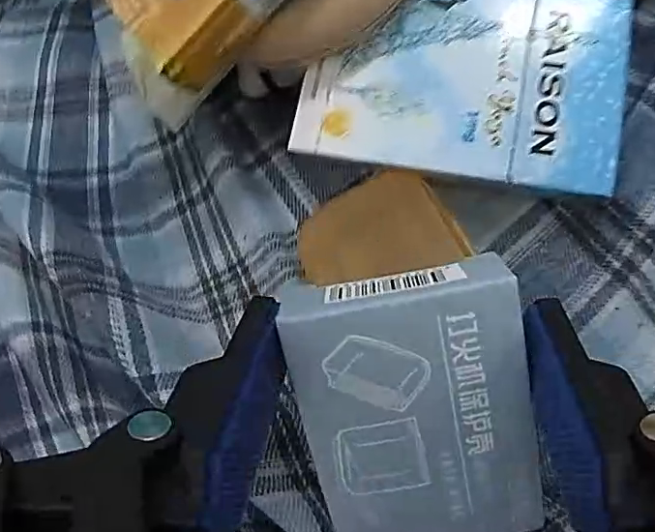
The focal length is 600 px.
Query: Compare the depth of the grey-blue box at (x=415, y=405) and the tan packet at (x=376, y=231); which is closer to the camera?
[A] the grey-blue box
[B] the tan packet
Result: [A]
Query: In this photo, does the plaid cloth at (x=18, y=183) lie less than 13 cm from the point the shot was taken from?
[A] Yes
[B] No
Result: [B]
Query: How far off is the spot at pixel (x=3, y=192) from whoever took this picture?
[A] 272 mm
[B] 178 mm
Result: [B]
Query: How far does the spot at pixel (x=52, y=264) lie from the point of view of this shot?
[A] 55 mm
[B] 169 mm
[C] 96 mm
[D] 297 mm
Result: [B]
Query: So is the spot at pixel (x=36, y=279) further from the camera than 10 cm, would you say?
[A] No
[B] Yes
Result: [B]
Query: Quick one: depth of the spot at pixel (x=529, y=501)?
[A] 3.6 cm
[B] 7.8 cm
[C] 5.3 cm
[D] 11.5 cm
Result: [D]
